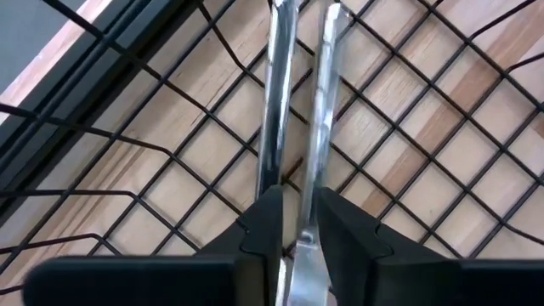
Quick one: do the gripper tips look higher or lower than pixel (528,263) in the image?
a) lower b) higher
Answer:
b)
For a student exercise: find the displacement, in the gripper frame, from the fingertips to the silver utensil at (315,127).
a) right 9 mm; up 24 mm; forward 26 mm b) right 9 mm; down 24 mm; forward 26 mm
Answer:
a)
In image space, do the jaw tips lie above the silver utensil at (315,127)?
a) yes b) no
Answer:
b)
